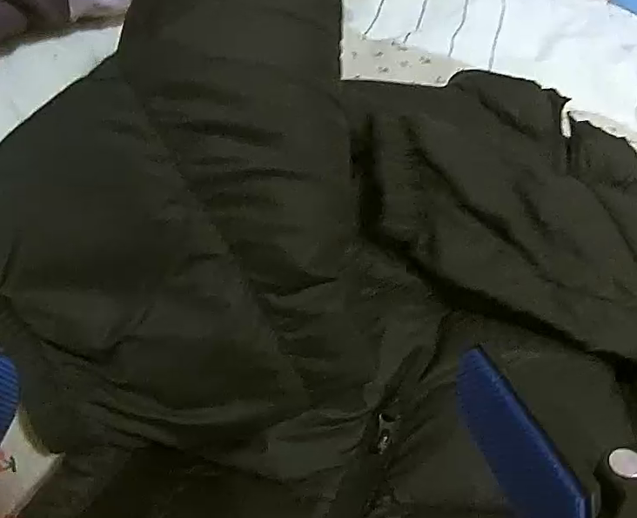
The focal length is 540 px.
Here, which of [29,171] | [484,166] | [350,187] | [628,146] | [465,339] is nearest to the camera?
[29,171]

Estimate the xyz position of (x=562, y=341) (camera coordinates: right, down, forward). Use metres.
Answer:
(0.149, 0.052, 0.300)

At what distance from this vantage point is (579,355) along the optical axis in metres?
0.295

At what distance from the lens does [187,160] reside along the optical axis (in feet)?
0.595

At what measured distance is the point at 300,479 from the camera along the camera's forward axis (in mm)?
212

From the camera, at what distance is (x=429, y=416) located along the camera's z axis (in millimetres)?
241

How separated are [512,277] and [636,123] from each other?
473mm

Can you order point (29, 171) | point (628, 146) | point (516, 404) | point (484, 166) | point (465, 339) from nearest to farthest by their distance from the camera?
1. point (516, 404)
2. point (29, 171)
3. point (465, 339)
4. point (484, 166)
5. point (628, 146)

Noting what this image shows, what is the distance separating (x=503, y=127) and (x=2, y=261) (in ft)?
1.417

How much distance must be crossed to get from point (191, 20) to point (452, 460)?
0.216 meters

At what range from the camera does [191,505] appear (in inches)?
7.28

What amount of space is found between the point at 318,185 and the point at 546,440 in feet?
0.458

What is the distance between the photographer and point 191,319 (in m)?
0.189

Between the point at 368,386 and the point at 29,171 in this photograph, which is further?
the point at 368,386

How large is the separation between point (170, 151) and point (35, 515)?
0.488 ft

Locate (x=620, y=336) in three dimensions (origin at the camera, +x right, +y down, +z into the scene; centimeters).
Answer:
(20.4, 5.6, 31.8)

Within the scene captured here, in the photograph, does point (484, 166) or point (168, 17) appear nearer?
point (168, 17)

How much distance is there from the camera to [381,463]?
0.740 ft

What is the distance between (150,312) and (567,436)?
14.7cm

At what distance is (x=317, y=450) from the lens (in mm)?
220

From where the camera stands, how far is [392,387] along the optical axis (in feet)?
0.812

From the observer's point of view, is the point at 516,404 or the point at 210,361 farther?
the point at 210,361

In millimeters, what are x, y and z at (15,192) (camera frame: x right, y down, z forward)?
(-111, -23, 174)
